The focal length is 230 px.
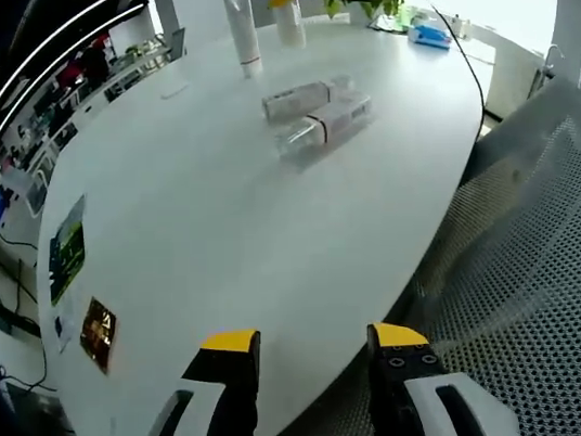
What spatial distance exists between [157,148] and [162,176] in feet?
0.263

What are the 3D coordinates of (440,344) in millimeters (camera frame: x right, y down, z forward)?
(94, 82, 107)

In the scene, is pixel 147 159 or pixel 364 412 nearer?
pixel 364 412

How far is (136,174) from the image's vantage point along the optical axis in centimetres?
26.2

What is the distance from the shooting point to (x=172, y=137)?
0.295m

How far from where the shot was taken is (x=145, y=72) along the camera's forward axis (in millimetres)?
2625

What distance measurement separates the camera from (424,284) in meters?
0.140

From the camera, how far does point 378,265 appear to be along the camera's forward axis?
5.75 inches

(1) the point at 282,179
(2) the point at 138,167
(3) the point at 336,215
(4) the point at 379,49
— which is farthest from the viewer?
(4) the point at 379,49

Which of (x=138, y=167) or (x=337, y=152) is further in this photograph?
(x=138, y=167)

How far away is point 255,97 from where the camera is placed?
319 millimetres

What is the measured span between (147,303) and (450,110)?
424 millimetres

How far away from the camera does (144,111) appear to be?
1.371ft

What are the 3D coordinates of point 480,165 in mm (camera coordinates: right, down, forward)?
(215, -63, 191)

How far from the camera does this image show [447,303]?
125mm

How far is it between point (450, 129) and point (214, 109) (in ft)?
1.113

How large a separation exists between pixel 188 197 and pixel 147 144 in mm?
184

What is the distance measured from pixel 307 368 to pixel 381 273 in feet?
0.256

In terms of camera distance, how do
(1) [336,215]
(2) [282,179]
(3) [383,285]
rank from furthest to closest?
(2) [282,179], (1) [336,215], (3) [383,285]

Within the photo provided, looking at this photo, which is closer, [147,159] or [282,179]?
[282,179]

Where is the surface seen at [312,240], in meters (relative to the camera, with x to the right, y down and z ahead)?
(0.016, 0.016, 0.165)

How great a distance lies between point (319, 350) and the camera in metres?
0.122

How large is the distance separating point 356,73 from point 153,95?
1.692 ft
